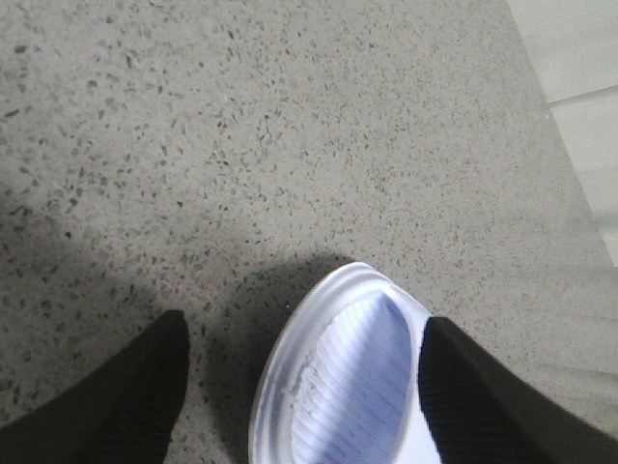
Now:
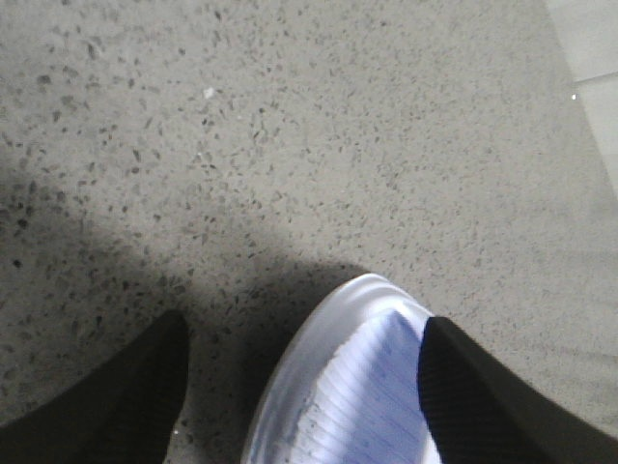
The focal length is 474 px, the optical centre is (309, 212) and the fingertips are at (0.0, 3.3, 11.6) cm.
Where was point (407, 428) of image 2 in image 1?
[393, 404]
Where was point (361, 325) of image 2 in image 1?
[353, 304]
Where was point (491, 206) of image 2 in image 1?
[470, 212]
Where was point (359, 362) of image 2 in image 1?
[351, 338]
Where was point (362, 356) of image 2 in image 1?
[354, 333]
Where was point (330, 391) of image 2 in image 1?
[327, 360]
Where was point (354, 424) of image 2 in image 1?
[348, 396]
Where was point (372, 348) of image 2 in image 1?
[362, 326]
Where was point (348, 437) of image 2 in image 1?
[343, 407]
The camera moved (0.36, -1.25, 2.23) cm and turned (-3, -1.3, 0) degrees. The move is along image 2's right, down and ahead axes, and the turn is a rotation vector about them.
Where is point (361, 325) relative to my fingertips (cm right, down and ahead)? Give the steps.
Match in image 1: (353, 304)
Lens distortion: small
With the camera's turn undone = (353, 304) rotated by (3, 1.3, 0) degrees = (363, 279)
Shift in y = 279 - 325 = -46 px
Pixels from centre = 279 - 212 = 67 px
Depth = (focal length * move down - pixels from centre * move ahead) / shift = (474 * (-1.25) - 67 * 2.23) / (-46) = (-592.5 - 149.41) / (-46) = -741.91 / (-46) = 16.1 cm
Right of the camera = (x - centre x) * depth / focal length = (361 - 309) * 16.1 / 474 = 1.8 cm
Down from the camera = (y - centre y) * depth / focal length = (325 - 212) * 16.1 / 474 = 3.8 cm
From the fingertips = (right, down, depth) - fingertips = (1.8, 3.8, 16.1) - (0.0, 3.3, 11.6) = (1.8, 0.5, 4.5) cm
Between the fingers? no
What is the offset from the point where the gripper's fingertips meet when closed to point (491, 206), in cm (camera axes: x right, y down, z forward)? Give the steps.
Match in image 1: (470, 212)
Lens distortion: small
With the camera's turn undone = (470, 212) rotated by (3, 1.3, 0) degrees = (482, 187)
Shift in y = 187 - 206 = -19 px
Pixels from centre = 187 - 212 = -25 px
Depth = (focal length * move down - pixels from centre * move ahead) / shift = (474 * (-1.25) - (-25) * 2.23) / (-19) = (-592.5 - (-55.75)) / (-19) = -536.75 / (-19) = 28.2 cm
Right of the camera = (x - centre x) * depth / focal length = (491 - 309) * 28.2 / 474 = 10.8 cm
Down from the camera = (y - centre y) * depth / focal length = (206 - 212) * 28.2 / 474 = -0.4 cm
From the fingertips = (right, down, depth) - fingertips = (10.8, -0.4, 28.2) - (0.0, 3.3, 11.6) = (10.8, -3.7, 16.6) cm
Between the fingers? no
